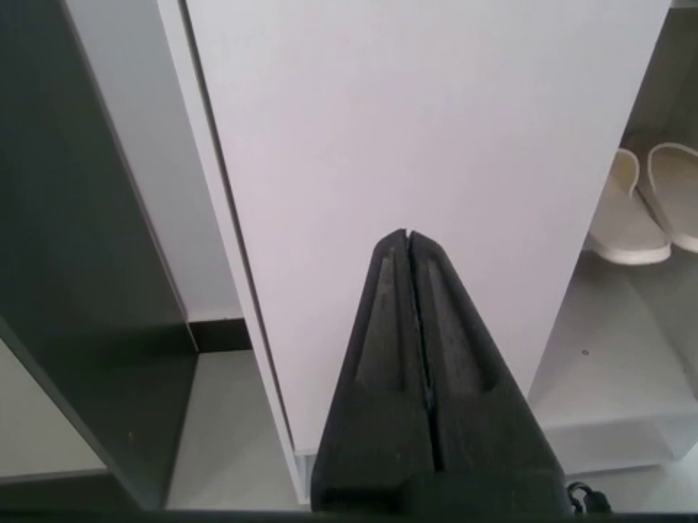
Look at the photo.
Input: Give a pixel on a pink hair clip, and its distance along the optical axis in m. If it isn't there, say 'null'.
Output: null
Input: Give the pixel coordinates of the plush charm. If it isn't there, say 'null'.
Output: null
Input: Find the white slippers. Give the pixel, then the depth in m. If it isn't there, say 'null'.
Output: (676, 204), 0.340 m
